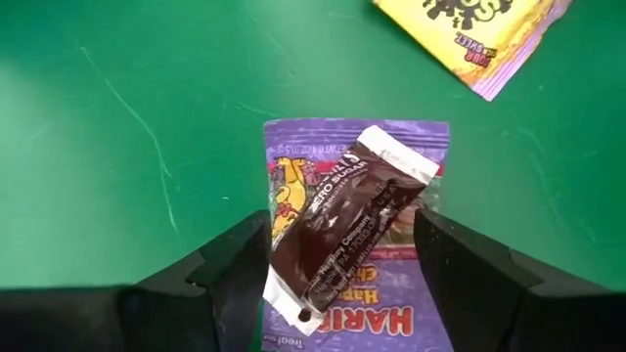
Seen from the camera, the spot at pixel (447, 300) lies at a depth of 8.6 cm.
Seen from the camera, the spot at pixel (28, 226) lies at a depth of 14.3 cm.
Seen from the camera, the spot at pixel (325, 265) lies at a depth of 11.9 cm.
Seen from the camera, the spot at pixel (478, 34) lies at a depth of 13.3 cm.
Seen from the camera, the spot at pixel (508, 216) lies at a depth of 12.9 cm.
Seen from the camera, the spot at pixel (497, 156) lies at a depth of 13.3 cm.
From the lens, the spot at pixel (322, 225) is about 12.1 cm away.
The 3D distance between the spot at pixel (478, 34) and the spot at pixel (322, 225) comes to 10.3 cm.
